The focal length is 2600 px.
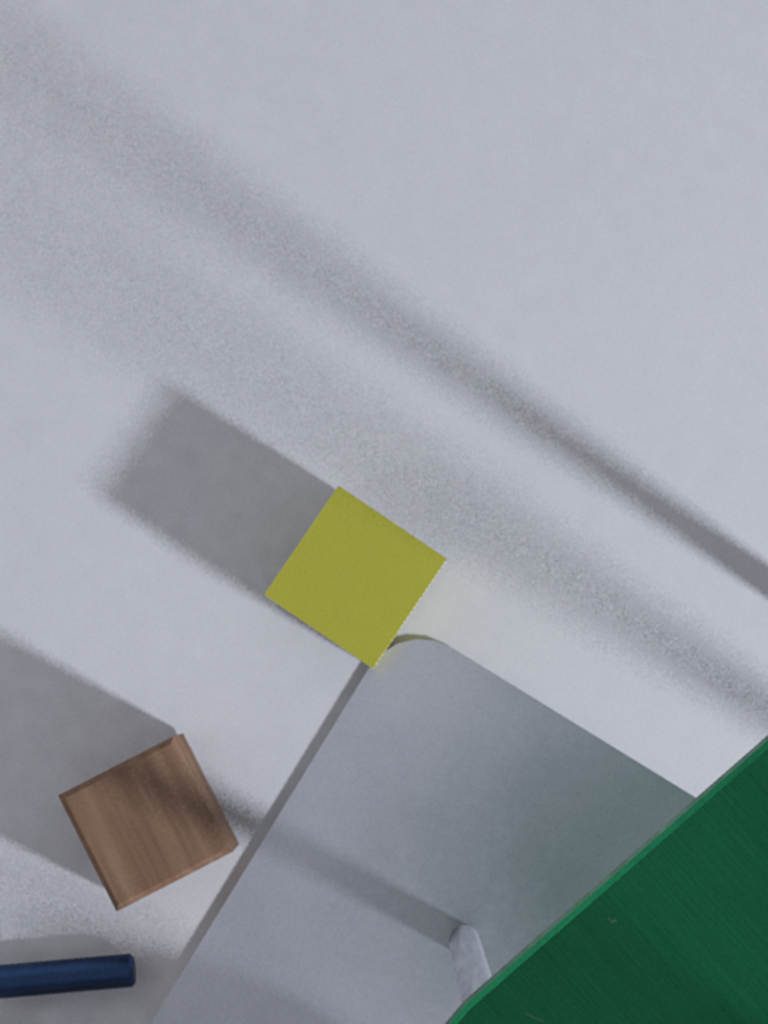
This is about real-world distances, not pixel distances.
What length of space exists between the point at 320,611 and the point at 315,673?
0.100ft

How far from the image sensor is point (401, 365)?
26.86 inches

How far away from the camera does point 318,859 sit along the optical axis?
673mm

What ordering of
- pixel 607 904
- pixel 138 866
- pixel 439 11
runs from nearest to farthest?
1. pixel 607 904
2. pixel 138 866
3. pixel 439 11

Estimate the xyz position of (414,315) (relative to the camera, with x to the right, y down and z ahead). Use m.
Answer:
(0.008, -0.052, 0.683)

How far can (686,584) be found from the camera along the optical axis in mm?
679

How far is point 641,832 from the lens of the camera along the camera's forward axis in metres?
0.673

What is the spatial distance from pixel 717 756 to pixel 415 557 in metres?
0.097

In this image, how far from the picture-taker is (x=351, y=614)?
0.652 metres

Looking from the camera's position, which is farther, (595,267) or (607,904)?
(595,267)

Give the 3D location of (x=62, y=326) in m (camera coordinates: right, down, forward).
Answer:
(-0.084, -0.049, 0.683)

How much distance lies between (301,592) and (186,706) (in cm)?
5.0

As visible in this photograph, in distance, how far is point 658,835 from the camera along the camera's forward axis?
0.457 meters

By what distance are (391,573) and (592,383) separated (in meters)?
0.078

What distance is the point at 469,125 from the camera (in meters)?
0.686

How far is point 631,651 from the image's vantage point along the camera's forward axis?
26.68 inches

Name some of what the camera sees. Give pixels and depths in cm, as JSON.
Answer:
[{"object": "cube", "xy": [149, 821], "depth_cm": 64.3}]

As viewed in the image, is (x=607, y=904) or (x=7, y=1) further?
(x=7, y=1)
